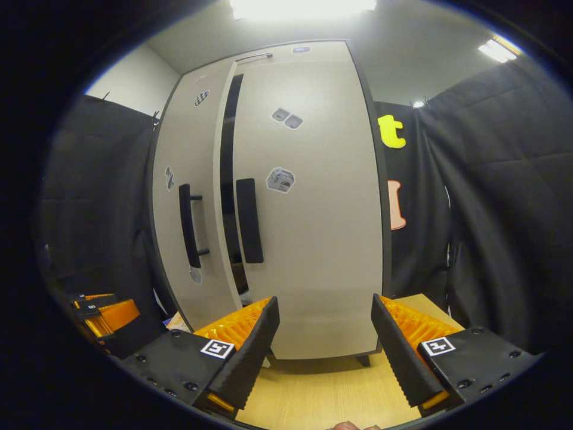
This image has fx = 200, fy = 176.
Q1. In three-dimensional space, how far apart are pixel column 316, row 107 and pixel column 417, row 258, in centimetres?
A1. Approx. 108 centimetres

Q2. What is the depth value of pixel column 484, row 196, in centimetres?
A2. Approx. 51 centimetres

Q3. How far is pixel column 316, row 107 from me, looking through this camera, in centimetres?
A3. Approx. 29 centimetres

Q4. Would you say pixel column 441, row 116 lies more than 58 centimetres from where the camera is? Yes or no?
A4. Yes

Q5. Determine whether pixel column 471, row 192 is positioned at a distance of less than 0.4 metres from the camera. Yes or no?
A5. No

